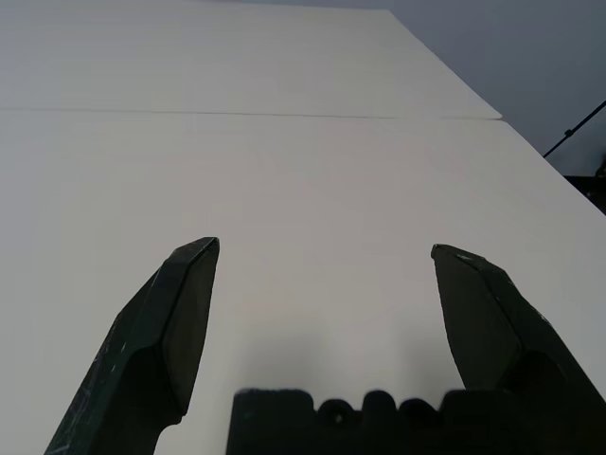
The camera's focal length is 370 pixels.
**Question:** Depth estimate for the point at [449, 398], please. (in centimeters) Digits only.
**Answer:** 6.2

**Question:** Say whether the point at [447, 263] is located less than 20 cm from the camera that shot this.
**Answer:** yes

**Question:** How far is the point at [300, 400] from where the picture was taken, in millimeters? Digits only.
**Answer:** 62

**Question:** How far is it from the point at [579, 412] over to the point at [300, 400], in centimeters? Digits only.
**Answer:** 4.8

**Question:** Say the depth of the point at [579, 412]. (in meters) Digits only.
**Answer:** 0.064

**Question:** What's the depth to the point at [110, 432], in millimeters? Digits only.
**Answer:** 61

